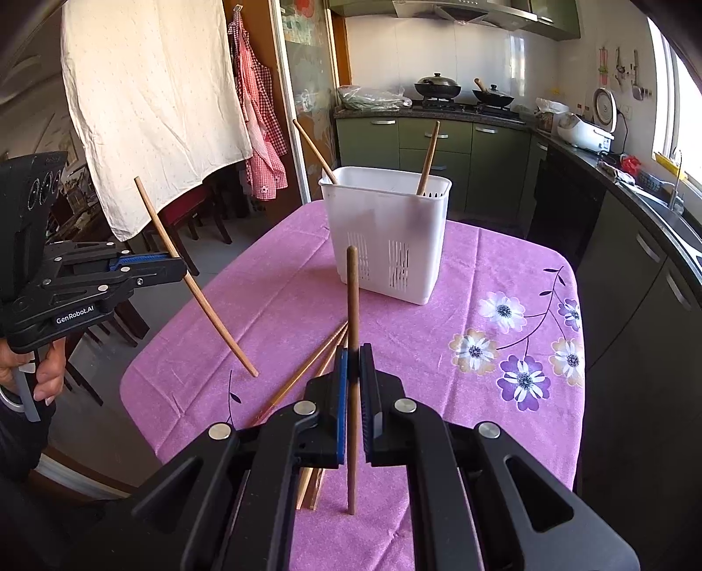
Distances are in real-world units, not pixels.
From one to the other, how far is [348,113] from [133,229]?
141.2 centimetres

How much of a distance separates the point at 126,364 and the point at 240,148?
1.40 meters

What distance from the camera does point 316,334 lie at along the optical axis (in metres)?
0.34

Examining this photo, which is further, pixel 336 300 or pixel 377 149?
pixel 377 149

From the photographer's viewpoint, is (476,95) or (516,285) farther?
(476,95)

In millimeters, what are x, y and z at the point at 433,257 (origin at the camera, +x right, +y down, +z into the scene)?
(95, -36, 291)

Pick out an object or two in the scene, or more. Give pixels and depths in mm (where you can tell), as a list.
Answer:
- darker chopstick [352, 303]
- white slotted utensil basket [386, 237]: 299 mm
- red checked apron [259, 114]: 1007 mm
- white cloth [154, 110]: 631 mm

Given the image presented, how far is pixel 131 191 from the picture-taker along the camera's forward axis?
2.166 ft

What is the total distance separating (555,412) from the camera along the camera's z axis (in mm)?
211

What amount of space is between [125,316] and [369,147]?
6.092 ft

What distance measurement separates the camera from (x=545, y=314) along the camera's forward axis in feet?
1.02

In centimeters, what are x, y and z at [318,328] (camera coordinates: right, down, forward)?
(-3.9, 4.9, 34.3)

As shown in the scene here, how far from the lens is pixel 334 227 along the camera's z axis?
0.33m

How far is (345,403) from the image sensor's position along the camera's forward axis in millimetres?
85

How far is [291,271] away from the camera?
0.43m

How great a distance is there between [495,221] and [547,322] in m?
1.72

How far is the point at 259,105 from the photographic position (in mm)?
996

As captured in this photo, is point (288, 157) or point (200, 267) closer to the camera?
point (288, 157)
